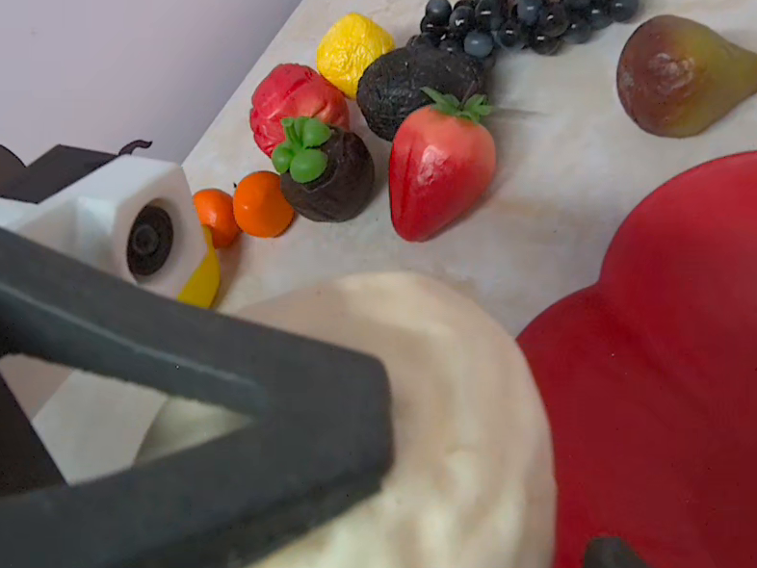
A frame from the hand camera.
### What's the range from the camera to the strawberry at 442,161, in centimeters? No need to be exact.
35 centimeters

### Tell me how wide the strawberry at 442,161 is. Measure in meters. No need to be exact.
0.06 meters

